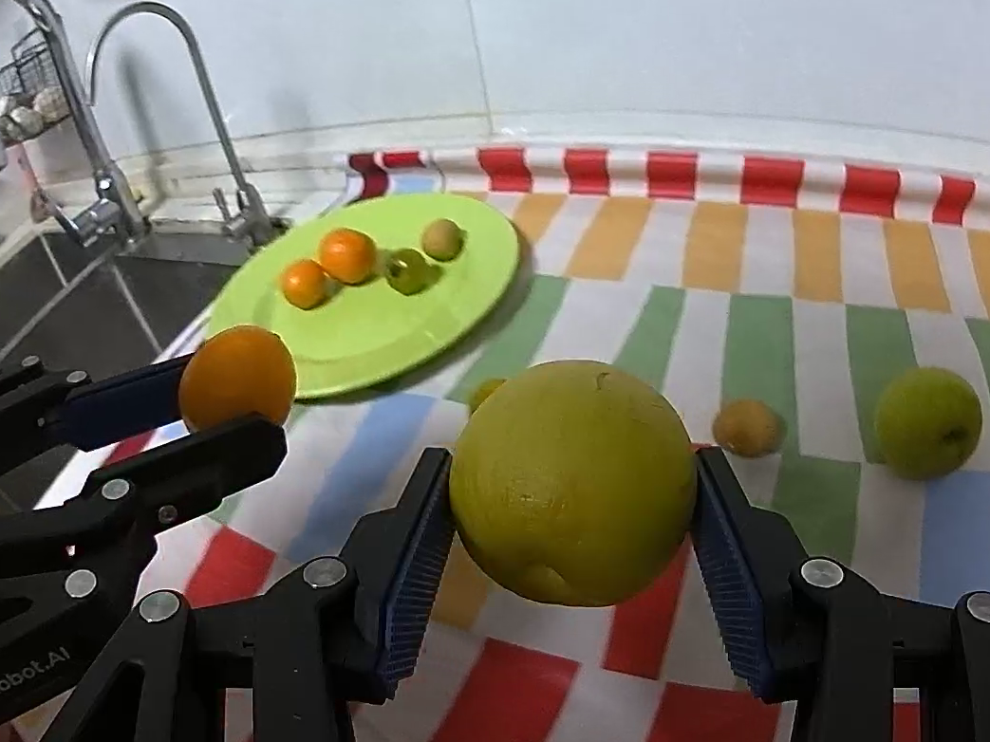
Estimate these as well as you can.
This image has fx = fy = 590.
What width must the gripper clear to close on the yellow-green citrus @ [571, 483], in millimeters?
46 mm
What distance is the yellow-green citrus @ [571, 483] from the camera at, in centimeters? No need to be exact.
9 cm
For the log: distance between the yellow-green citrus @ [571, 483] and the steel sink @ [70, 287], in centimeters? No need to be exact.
75 cm
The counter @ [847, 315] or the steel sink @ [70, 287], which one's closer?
the counter
